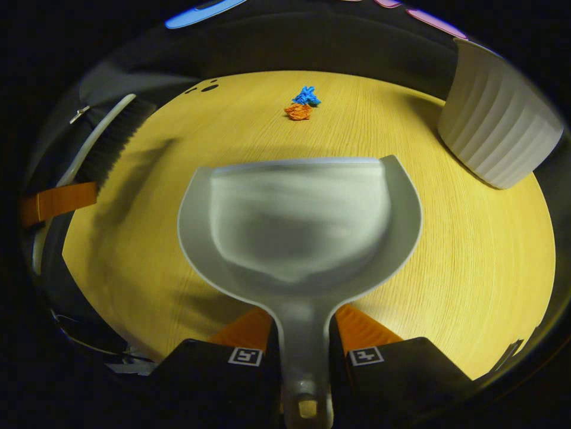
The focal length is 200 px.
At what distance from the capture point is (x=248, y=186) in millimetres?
183

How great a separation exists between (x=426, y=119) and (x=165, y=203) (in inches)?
17.73

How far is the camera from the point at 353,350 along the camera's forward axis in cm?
6.2

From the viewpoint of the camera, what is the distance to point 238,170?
18.5cm

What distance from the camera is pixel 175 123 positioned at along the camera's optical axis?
0.32 m

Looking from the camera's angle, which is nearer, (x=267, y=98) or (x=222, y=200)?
(x=222, y=200)

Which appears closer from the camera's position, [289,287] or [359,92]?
[289,287]

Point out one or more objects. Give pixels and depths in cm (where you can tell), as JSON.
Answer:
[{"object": "orange scrap", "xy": [297, 112], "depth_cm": 23.8}, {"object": "white ribbed garbage bin", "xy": [496, 131]}, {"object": "dustpan", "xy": [297, 220], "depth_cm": 16.6}, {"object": "broom", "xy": [109, 140]}, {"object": "tabletop", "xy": [486, 255]}]

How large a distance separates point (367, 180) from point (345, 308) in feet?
0.43

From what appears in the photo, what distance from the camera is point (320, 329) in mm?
94

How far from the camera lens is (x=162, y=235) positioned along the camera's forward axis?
0.605 ft

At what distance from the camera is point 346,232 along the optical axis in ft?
0.51

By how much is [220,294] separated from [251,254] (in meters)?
0.05

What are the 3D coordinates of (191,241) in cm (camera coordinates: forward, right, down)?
(14.5, -8.0, 2.4)

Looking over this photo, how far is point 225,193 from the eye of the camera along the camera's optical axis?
18.5 centimetres

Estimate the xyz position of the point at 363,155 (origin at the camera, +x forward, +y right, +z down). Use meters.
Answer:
(0.202, 0.090, -0.081)

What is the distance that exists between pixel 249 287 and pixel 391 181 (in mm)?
166

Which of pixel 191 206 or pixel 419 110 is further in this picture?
pixel 419 110
